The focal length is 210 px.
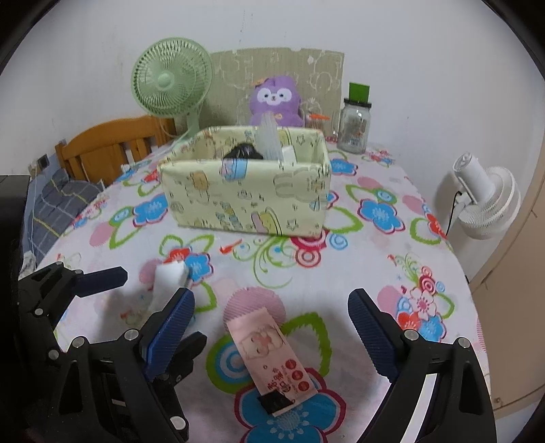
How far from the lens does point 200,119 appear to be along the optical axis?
2.004 ft

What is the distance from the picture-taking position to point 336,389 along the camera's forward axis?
128mm

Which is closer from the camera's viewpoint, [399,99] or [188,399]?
[188,399]

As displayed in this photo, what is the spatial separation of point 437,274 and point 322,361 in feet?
0.620

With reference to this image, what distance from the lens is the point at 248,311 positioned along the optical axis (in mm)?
186

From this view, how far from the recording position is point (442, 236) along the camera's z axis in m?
0.255

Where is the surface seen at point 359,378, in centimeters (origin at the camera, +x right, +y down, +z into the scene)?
(7.4, 12.1, 13.3)

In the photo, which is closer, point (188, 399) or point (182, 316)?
point (182, 316)

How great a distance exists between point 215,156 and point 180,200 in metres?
0.147

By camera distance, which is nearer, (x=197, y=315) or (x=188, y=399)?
(x=188, y=399)

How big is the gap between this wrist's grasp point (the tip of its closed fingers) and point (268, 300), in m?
0.072

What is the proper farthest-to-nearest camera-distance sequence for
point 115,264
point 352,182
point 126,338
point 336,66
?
point 336,66 → point 352,182 → point 115,264 → point 126,338

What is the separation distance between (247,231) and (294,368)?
0.571ft

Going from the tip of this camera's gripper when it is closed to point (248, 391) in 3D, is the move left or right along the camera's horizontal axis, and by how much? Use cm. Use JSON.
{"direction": "left", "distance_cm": 1.9}

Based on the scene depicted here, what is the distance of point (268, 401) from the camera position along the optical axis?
11.9 centimetres

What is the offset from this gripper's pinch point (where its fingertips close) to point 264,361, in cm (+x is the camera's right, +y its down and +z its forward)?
(-0.6, 6.4, 1.4)

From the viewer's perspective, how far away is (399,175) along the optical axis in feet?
1.324

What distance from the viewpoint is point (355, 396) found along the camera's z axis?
0.397 feet

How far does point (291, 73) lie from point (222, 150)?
0.377 m

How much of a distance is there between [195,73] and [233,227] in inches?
14.88

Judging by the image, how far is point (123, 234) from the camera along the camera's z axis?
0.267 m

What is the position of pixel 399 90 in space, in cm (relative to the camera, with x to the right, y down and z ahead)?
(38.7, -43.1, 43.1)

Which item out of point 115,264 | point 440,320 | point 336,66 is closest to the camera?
point 440,320

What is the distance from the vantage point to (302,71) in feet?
1.530

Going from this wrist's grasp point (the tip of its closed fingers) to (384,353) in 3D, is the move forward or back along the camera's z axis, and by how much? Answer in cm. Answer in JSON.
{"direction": "back", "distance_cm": 6.2}

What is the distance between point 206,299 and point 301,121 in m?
0.491

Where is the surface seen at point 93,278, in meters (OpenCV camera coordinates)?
(-0.145, 0.037, 0.122)
